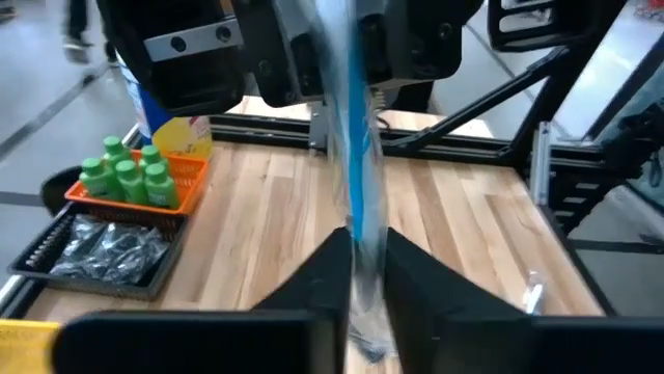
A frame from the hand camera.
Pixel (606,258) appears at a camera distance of 163.4 cm.
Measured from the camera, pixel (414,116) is 80.1 cm away.
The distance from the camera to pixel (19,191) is 158.3 cm.
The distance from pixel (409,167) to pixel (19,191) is 188.9 cm.
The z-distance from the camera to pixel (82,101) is 222.0 cm.
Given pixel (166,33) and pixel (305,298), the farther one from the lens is pixel (166,33).
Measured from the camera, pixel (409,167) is 66.1 cm away.
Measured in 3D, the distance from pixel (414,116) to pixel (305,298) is 78.8 cm.
